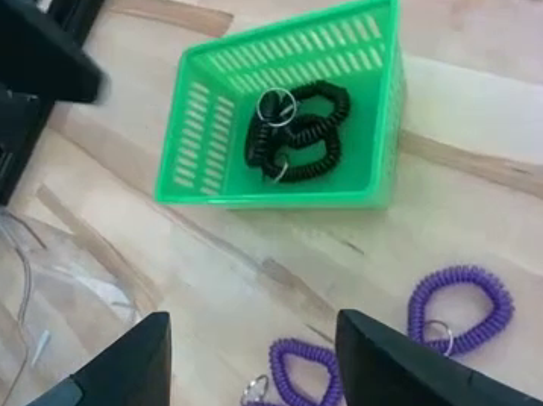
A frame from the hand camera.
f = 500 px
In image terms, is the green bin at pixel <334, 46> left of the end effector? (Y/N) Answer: N.
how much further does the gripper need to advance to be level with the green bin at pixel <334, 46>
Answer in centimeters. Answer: Approx. 22.7 centimeters.
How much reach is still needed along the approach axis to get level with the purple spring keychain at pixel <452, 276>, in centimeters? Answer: Around 14.2 centimeters to go.
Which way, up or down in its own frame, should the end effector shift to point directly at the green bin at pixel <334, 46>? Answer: To aim directly at the green bin at pixel <334, 46>, the end effector must shift, in its own frame, up.
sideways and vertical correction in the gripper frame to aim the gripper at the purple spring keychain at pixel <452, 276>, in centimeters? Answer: Shift 11.3 centimeters to the right and 4.6 centimeters down.
